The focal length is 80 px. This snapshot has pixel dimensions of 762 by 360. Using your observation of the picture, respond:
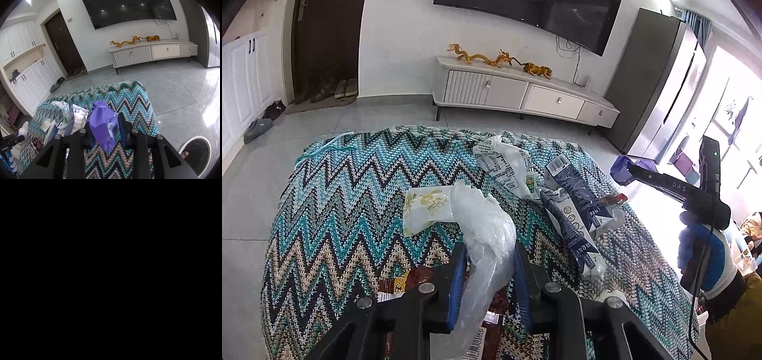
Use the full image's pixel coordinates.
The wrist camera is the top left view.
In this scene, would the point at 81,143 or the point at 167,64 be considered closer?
the point at 81,143

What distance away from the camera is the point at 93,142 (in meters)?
0.075

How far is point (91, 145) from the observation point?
0.068 metres

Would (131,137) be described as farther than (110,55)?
No

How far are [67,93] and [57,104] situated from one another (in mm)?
1410

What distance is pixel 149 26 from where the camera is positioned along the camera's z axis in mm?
986

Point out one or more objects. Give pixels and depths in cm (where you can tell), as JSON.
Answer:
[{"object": "dark door", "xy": [64, 45], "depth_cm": 186.1}, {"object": "purple plastic wrapper", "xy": [103, 124], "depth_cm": 8.1}, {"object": "white round trash bin", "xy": [195, 151]}]

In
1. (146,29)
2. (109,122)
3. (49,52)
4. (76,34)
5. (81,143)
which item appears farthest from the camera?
(49,52)

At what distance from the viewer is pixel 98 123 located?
82 mm

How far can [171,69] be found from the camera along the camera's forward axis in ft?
3.318

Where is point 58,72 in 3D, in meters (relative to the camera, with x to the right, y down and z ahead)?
(-1.538, -0.612, 2.184)

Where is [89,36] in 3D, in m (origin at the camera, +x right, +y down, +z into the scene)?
(-0.338, -0.985, 1.204)

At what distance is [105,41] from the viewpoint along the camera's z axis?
1.250 meters

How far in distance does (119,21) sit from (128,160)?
5.001 ft

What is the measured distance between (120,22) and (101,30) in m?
0.350

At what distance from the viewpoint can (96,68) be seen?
1658 millimetres

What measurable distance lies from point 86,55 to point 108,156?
1.637 m

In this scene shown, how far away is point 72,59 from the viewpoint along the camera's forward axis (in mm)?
2138
